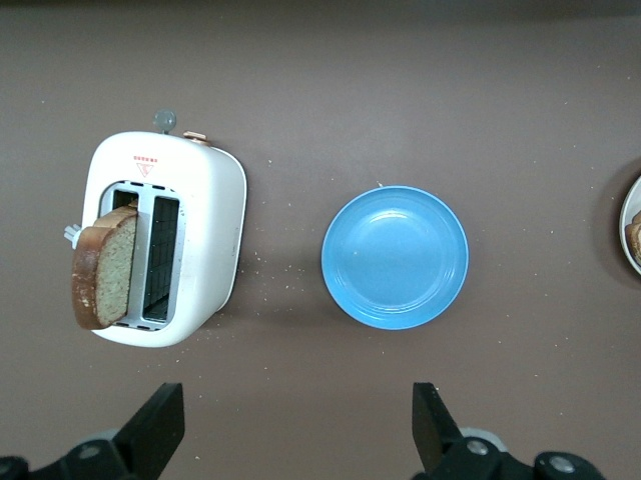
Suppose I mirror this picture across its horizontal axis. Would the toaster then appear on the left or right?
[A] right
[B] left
B
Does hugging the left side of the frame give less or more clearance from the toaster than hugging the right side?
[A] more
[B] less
B
